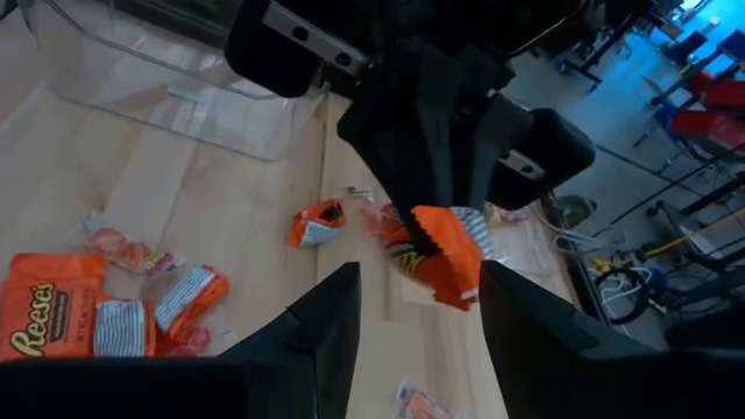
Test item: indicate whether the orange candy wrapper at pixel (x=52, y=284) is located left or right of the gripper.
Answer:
In the photo, the orange candy wrapper at pixel (x=52, y=284) is found to the left of the gripper.
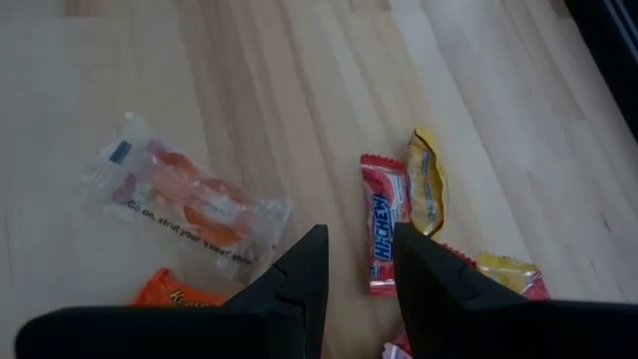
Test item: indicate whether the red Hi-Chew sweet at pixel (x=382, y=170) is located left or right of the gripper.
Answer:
In the photo, the red Hi-Chew sweet at pixel (x=382, y=170) is found to the right of the gripper.
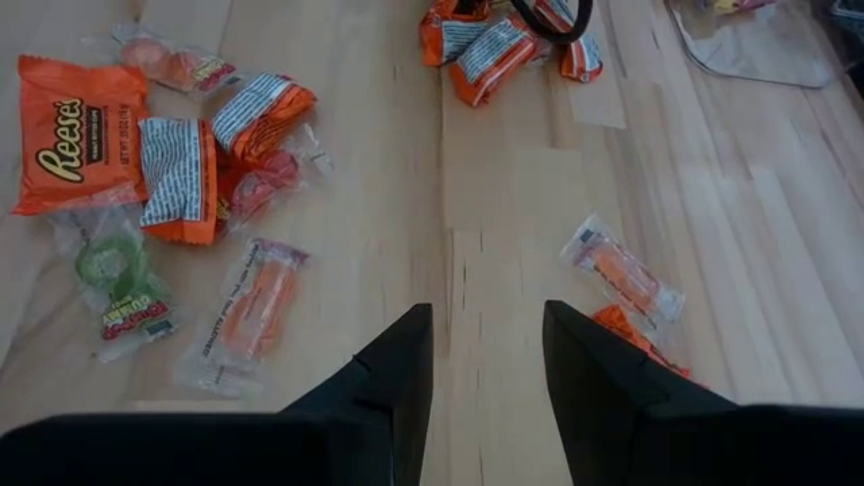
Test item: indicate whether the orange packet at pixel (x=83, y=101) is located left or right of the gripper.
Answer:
In the photo, the orange packet at pixel (x=83, y=101) is found to the left of the gripper.
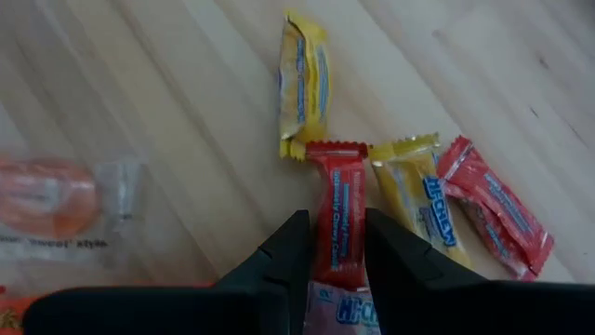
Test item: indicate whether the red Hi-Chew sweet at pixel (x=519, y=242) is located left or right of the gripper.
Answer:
In the photo, the red Hi-Chew sweet at pixel (x=519, y=242) is found to the right of the gripper.
